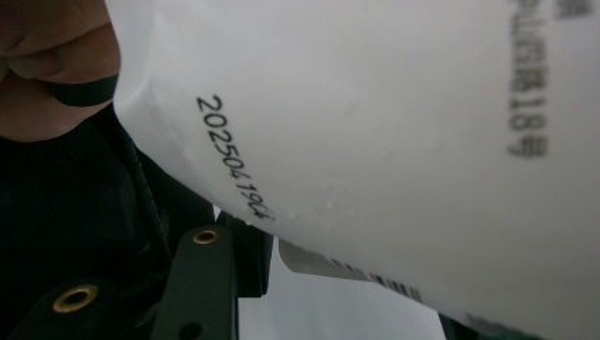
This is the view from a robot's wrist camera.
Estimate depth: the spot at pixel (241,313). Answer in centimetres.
23.2 cm
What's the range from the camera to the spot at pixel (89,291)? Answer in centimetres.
6.6 cm
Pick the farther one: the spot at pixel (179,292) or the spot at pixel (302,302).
the spot at pixel (302,302)
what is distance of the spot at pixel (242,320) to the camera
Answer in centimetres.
22.6 cm
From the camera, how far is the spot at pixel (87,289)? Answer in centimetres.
6.6 cm
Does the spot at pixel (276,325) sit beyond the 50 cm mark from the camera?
no
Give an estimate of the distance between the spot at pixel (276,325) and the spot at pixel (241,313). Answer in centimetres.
3.6 cm
